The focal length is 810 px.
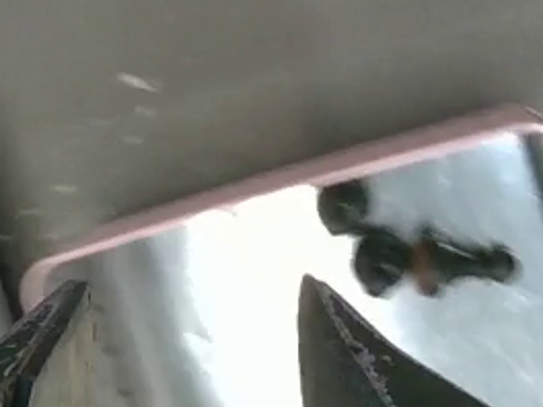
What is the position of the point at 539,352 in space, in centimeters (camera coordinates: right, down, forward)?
(9.0, 5.0, 27.8)

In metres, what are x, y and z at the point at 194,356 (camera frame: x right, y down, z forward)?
(-0.029, 0.057, 0.299)

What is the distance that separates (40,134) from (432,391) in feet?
0.758

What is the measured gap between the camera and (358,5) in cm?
26.9

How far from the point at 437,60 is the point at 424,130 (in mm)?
23

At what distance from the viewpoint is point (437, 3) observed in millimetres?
265

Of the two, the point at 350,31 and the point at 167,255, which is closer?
the point at 350,31

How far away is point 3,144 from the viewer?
0.299 m

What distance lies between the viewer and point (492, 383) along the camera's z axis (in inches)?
11.15

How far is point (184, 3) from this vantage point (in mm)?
278

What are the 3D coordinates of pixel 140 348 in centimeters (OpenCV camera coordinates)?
(-4.9, 5.4, 30.2)

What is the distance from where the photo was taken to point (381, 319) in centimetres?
28.6

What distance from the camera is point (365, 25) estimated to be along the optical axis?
27.0 centimetres

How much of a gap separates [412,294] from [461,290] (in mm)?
16

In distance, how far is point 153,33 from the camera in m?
0.282

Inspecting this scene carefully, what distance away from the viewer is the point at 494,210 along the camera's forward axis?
0.893 ft

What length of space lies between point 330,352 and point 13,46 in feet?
0.737

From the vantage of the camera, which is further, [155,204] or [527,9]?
[155,204]

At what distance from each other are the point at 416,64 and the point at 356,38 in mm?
22

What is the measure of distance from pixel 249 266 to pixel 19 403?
0.668 feet
